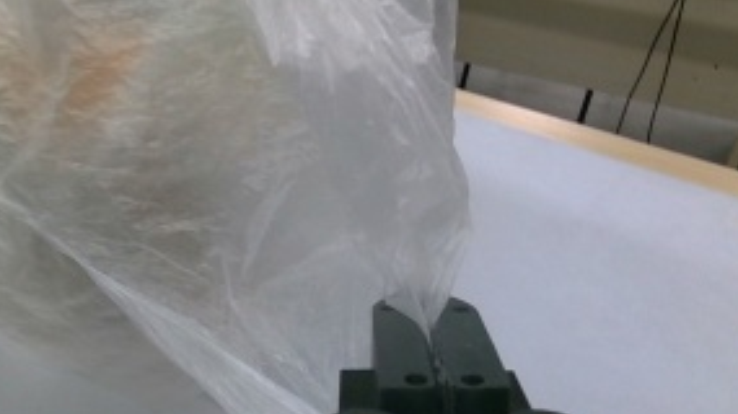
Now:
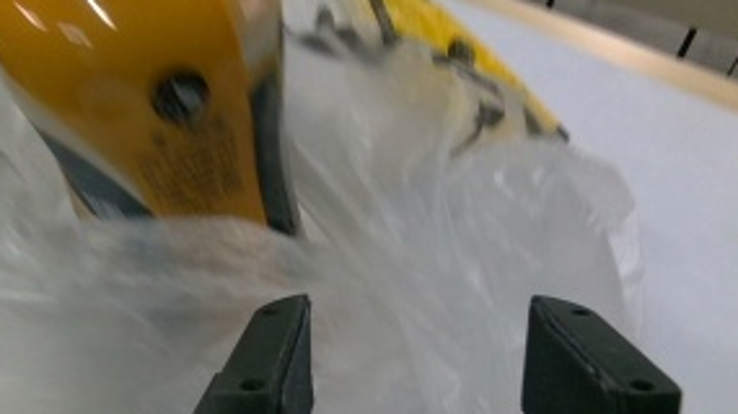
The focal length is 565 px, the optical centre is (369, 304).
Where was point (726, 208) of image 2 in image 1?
[550, 209]
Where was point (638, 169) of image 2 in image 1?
[486, 189]
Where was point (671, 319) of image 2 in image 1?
[507, 288]
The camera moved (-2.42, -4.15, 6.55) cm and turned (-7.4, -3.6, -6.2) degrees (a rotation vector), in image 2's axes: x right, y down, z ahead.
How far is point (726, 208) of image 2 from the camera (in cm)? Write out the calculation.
Match in image 1: (550, 209)
Lens distortion: small
With the camera's turn undone = (550, 209) rotated by (7.4, 3.6, 6.2) degrees = (610, 152)
Parallax in x = 610 - 726 = -116 px
Pixels from centre = 610 - 369 = 241 px
Depth = (focal length * move right - pixels from centre * move ahead) / parallax = (565 * (-2.42) - 241 * 6.55) / (-116) = (-1367.3 - 1578.55) / (-116) = -2945.85 / (-116) = 25.4 cm
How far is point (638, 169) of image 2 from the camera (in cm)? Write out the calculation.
Match in image 1: (486, 189)
Lens distortion: small
With the camera's turn undone = (486, 189) rotated by (7.4, 3.6, 6.2) degrees = (545, 124)
Parallax in x = 545 - 638 = -93 px
Pixels from centre = 545 - 369 = 176 px
Depth = (focal length * move right - pixels from centre * move ahead) / parallax = (565 * (-2.42) - 176 * 6.55) / (-93) = (-1367.3 - 1152.8) / (-93) = -2520.1 / (-93) = 27.1 cm
